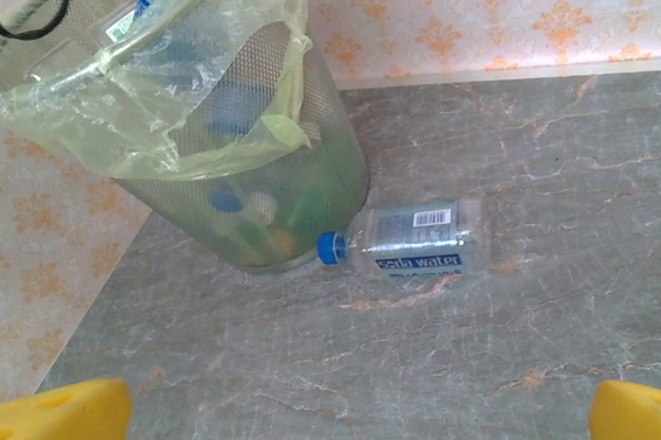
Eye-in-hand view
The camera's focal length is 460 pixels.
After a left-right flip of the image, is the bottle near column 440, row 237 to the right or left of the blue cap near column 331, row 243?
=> left
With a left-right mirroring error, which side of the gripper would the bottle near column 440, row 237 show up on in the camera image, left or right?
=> left
